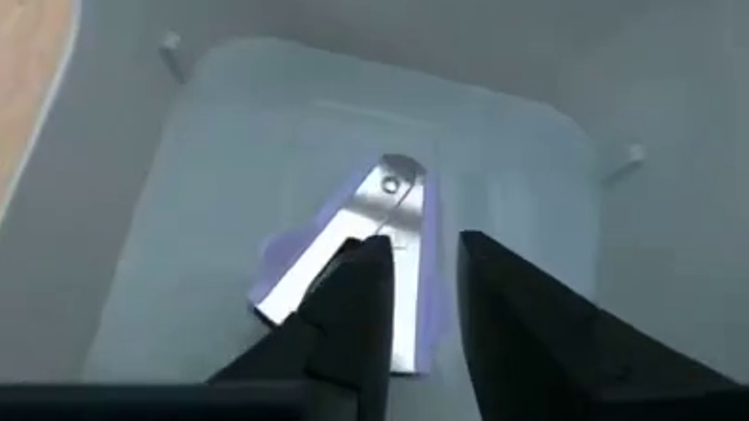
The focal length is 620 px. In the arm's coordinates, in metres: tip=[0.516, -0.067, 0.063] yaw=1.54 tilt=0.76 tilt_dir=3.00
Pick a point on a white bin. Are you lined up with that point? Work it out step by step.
White bin: pixel (291, 50)
Where the gripper would land if lowered straight down: (382, 305)
Error right in the picture ≈ -0.026 m
Error up in the picture ≈ 0.070 m
Picture right, in the arm's axes = (cos(yaw), sin(yaw)) = (cos(1.54), sin(1.54)) = (0.031, 1.000)
Picture up, in the arm's axes = (-sin(yaw), cos(yaw)) = (-1.000, 0.031)
Move = error right × picture right + error up × picture up = -0.026 × (0.031, 1.000) + 0.070 × (-1.000, 0.031) = (-0.071, -0.024) m
Goal = tip + move = (0.516, -0.067) + (-0.071, -0.024) = (0.445, -0.091) m
Length of the move = √((-0.071)² + (-0.024)²) = 0.075 m
Lined up (within 0.02 m)? 0.075 ≥ 0.02, so no
